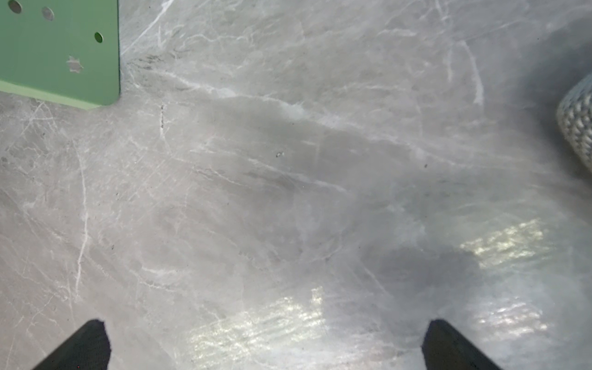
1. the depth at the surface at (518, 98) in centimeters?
13.1 cm
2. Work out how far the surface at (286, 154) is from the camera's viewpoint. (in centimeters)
15.8 cm
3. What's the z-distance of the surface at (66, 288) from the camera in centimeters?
20.1 cm
